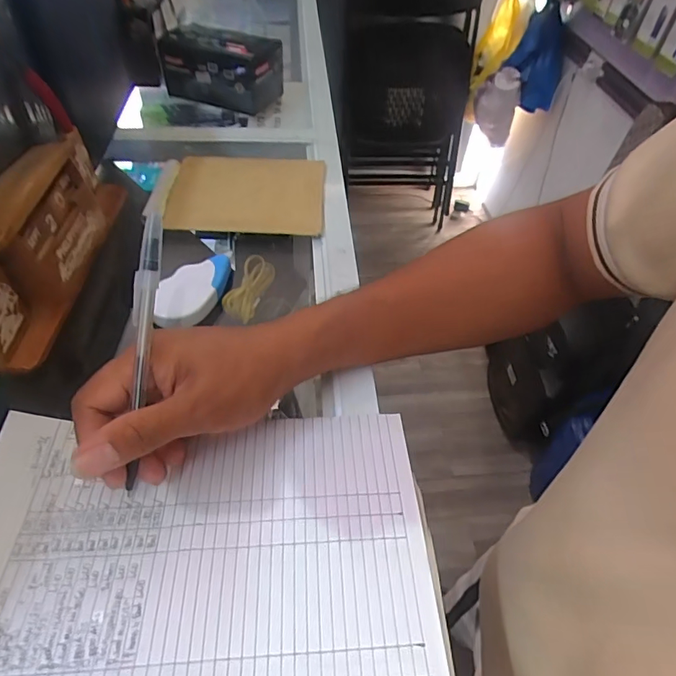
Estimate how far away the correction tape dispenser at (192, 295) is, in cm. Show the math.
Endpoints: (154, 324), (229, 258)
True size ≈ 8.0 cm
Size in the image = sqrt((229 - 154)^2 + (324 - 258)^2) = 100 px
Focal length ≈ 470 px
Depth = focal length * true size / size in the image = 470 * 8.0 / 100 = 37.6 cm
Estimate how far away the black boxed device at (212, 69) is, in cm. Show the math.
Endpoints: (159, 55), (283, 80)
True size ≈ 16.8 cm
Size in the image = sqrt((283 - 159)^2 + (80 - 55)^2) = 126 px
Depth = focal length * true size / size in the image = 470 * 16.8 / 126 = 62.7 cm
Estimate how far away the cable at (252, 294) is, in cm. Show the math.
Endpoints: (267, 261), (232, 319)
True size ≈ 9.9 cm
Size in the image = sqrt((267 - 232)^2 + (319 - 261)^2) = 68 px
Depth = focal length * true size / size in the image = 470 * 9.9 / 68 = 68.4 cm
